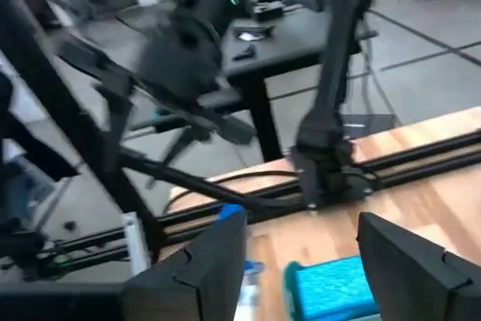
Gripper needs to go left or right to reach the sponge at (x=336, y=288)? right
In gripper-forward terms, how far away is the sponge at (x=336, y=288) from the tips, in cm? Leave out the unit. 21.7
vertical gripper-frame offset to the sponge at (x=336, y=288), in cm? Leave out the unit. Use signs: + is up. -21.9
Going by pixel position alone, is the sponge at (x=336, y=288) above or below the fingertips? below
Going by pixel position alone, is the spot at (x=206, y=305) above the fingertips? no
